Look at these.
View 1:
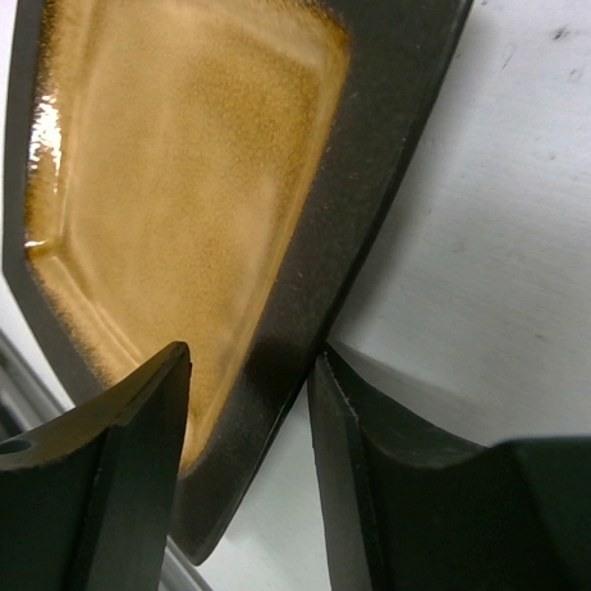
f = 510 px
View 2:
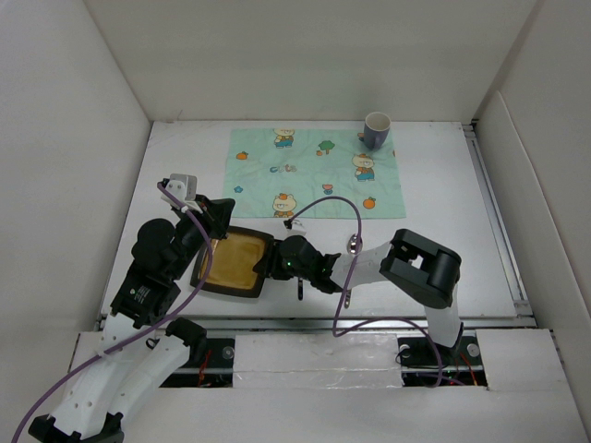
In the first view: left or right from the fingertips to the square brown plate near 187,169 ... Left.
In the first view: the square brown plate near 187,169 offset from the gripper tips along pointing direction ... 5.7 centimeters.
